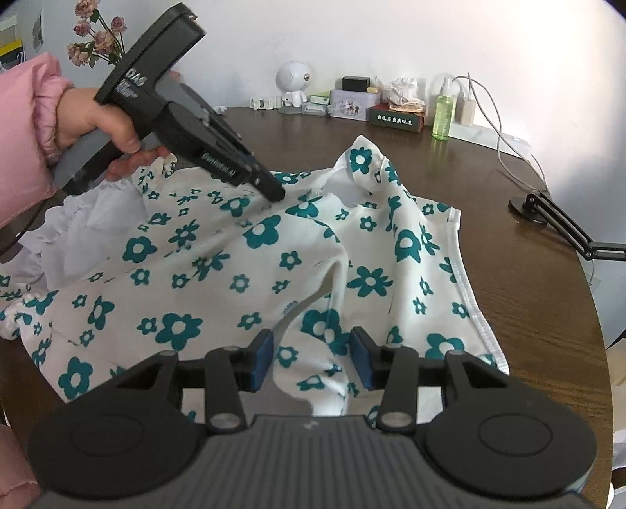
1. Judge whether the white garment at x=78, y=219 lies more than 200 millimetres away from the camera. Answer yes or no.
Yes.
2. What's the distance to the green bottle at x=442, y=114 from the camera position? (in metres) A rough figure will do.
It's roughly 0.47 metres from the lens.
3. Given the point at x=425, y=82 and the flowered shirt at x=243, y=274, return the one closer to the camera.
The flowered shirt at x=243, y=274, by the look of it.
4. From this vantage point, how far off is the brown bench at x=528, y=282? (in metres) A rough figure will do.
I'd estimate 0.21 metres.
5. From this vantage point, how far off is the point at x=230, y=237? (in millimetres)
Approximately 226 millimetres.
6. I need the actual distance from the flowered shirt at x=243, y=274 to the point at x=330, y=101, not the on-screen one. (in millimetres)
Roughly 560 millimetres.
